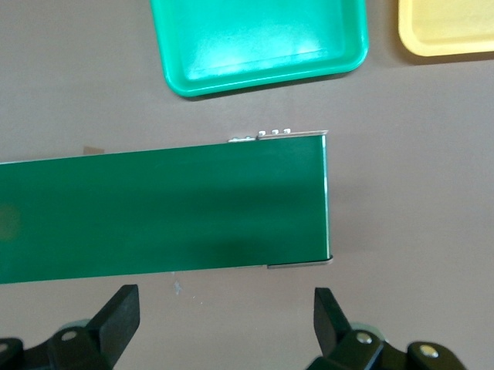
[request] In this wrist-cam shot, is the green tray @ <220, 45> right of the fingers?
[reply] No.
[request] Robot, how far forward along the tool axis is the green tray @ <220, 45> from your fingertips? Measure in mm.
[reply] ~246 millimetres.
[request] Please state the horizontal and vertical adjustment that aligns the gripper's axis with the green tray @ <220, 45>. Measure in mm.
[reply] Left: 24 millimetres; up: 214 millimetres.
